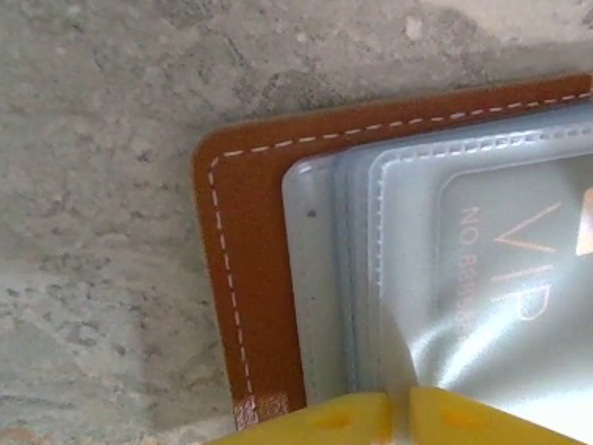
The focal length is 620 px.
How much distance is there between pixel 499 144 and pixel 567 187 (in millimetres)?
13

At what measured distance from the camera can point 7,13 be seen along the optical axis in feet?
0.225

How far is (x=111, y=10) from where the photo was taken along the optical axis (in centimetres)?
7.0

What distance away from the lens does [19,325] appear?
0.086 metres

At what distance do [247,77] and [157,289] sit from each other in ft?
0.104

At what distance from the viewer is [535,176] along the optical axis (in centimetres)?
8.0

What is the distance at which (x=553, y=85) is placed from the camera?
8.3 cm

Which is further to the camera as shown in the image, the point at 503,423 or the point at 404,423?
the point at 404,423

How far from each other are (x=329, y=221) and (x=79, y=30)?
0.037 m

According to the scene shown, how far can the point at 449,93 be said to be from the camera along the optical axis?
0.081 meters

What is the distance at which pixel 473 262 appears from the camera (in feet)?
0.274

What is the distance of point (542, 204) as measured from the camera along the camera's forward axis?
8.2cm

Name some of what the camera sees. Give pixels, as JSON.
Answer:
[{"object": "clear plastic sleeve", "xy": [390, 221]}]

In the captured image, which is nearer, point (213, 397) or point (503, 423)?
point (503, 423)

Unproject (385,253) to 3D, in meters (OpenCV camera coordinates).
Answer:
(0.012, 0.004, 0.080)

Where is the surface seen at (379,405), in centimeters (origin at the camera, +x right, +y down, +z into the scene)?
(1.1, 2.4, 8.3)
